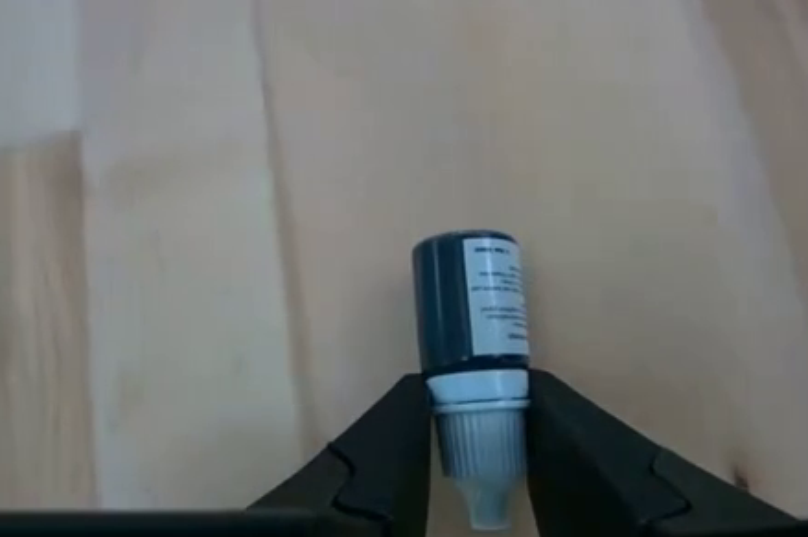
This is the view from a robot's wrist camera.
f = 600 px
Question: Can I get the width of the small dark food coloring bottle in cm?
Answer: 1.6 cm

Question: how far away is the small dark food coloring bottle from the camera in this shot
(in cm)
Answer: 9.3 cm

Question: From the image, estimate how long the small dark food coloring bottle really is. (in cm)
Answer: 4.6 cm

